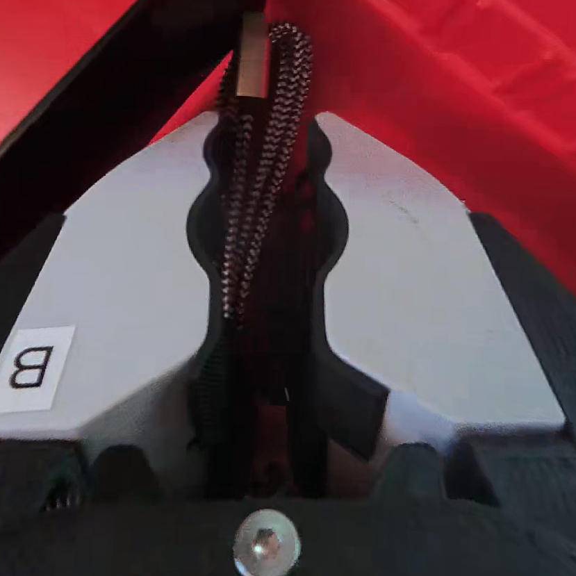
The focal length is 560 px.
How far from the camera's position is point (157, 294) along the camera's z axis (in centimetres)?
8.1

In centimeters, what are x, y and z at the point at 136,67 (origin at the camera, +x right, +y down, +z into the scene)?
(-3.3, -4.7, 11.2)

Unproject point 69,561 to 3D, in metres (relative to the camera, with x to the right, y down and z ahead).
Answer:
(-0.019, 0.023, 0.055)

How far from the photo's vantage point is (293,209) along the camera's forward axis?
0.155 meters

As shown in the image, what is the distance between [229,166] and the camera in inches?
5.41

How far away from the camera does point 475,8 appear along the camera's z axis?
0.110 meters

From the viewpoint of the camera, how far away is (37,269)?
0.084 m

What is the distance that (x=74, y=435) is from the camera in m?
0.067

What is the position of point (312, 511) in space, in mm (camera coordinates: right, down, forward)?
(2, 20, 58)

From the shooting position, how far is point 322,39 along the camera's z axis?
0.161 m

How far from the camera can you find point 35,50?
0.168 m

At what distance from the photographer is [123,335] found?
76mm
